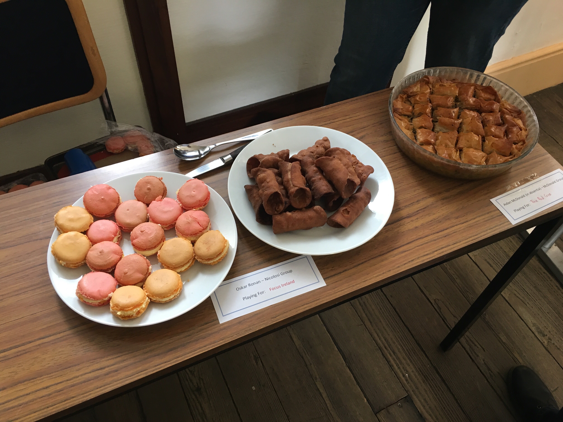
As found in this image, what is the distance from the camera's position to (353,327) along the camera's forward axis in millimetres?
1402

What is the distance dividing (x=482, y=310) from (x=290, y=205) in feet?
2.41

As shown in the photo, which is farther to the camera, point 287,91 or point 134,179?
point 287,91

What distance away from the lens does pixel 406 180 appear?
0.93 metres

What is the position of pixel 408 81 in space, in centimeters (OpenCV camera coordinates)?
(32, -32, 102)

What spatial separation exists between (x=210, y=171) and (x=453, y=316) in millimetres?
1037

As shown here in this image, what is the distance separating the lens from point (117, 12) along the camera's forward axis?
1254mm

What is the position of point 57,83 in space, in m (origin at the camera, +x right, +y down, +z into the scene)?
(-0.59, -0.34, 1.07)

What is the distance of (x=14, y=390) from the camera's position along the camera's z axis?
63 cm

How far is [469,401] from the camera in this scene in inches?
50.3

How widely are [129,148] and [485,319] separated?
1.37m

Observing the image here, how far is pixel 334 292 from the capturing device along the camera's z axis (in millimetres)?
757

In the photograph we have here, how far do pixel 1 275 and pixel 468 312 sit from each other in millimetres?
1183

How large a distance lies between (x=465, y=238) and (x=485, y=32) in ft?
1.99

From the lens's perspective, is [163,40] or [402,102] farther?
[163,40]

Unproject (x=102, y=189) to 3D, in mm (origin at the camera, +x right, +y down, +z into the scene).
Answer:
(-340, -40, 771)

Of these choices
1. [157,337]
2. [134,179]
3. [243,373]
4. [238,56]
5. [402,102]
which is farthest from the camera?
[238,56]

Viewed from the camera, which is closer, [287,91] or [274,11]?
[274,11]

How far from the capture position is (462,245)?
828 mm

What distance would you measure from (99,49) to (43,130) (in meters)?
0.38

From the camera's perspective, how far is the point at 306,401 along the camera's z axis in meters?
1.25

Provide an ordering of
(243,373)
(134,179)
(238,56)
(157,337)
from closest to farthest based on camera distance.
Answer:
1. (157,337)
2. (134,179)
3. (243,373)
4. (238,56)

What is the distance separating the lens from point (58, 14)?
0.97m
